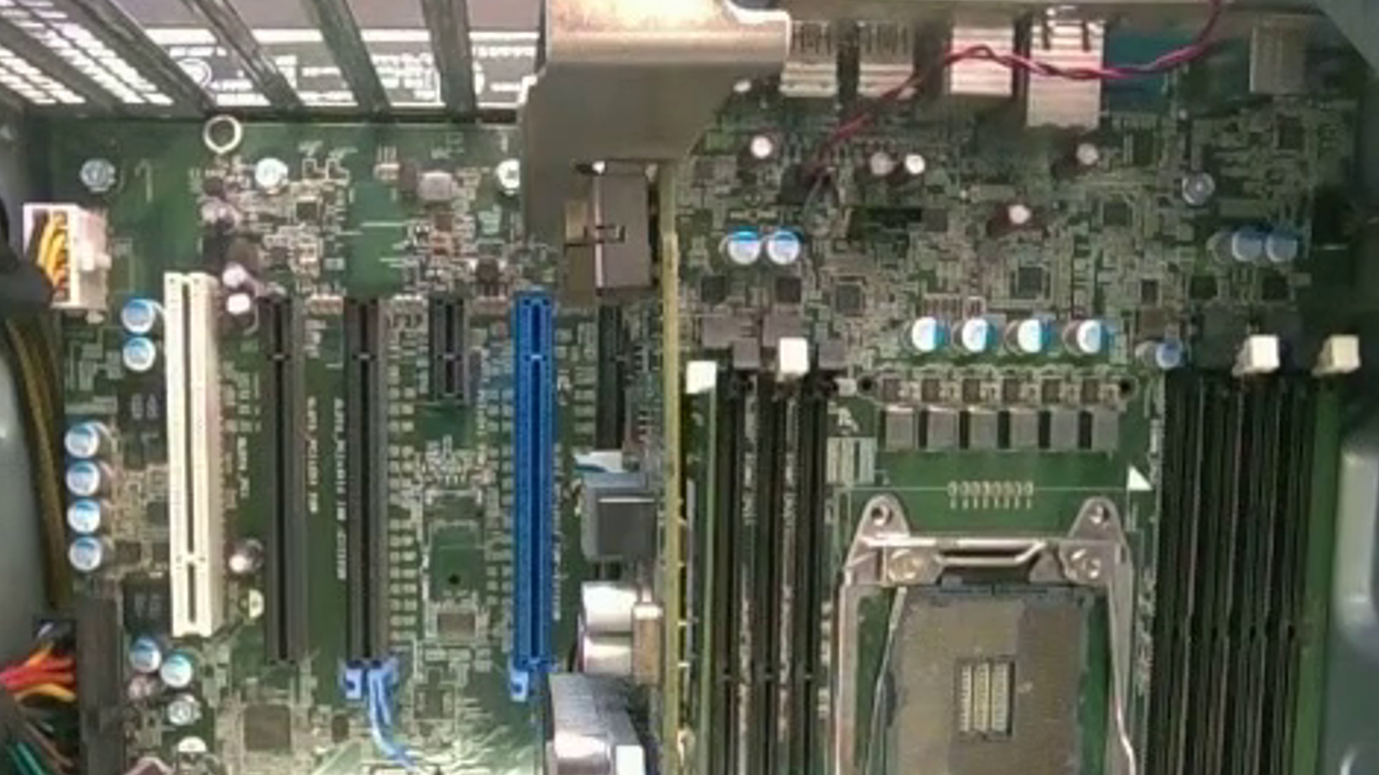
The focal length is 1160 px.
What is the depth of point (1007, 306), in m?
0.287
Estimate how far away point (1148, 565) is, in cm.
29.5
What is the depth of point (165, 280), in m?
0.281
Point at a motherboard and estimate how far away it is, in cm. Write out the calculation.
Pixel: (374, 453)
Endpoints: (69, 487), (1317, 559)
Apparent span = √((1317 - 69)² + (559 - 487)²) = 1250 px
True span ≈ 31.3 cm
Distance from the camera = focal length · true span / apparent span = 1160 · 31.3 / 1250 = 29.0 cm
